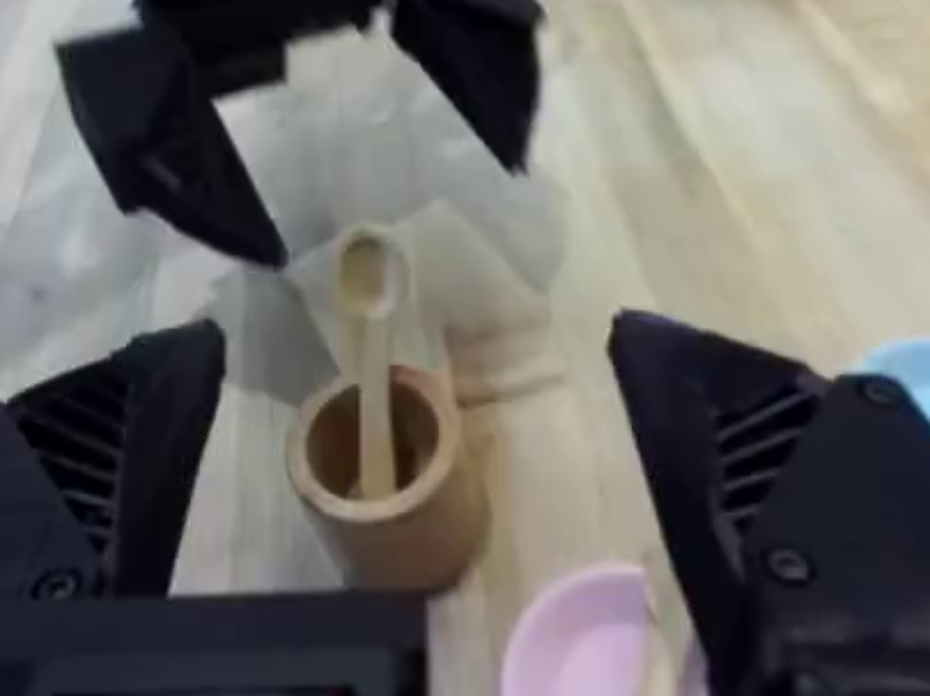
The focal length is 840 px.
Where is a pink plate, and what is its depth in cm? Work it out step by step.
Pixel: (589, 639)
Edge pixels: (515, 629), (653, 629)
Apparent size = 653 - 515 = 138 px
Actual size ≈ 4.4 cm
Distance from the camera = focal length · actual size / apparent size = 840 · 4.4 / 138 = 26.8 cm
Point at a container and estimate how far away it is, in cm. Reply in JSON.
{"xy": [407, 534], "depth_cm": 26.1}
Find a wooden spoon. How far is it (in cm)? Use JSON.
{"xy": [373, 343], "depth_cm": 28.2}
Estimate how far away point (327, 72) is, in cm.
51.6
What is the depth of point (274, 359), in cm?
37.2
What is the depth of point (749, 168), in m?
0.40
